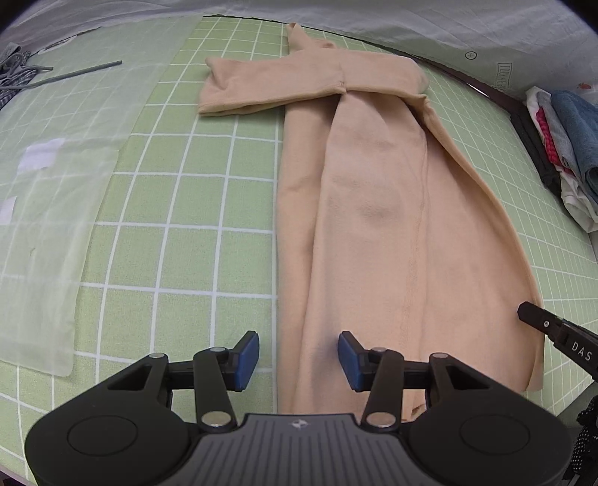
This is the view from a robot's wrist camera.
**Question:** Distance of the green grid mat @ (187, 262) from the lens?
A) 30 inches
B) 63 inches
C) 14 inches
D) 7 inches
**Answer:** D)

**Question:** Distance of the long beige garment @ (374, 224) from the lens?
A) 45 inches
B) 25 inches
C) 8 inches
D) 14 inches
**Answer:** C)

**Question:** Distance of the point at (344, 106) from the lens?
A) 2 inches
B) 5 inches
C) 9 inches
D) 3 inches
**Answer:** C)

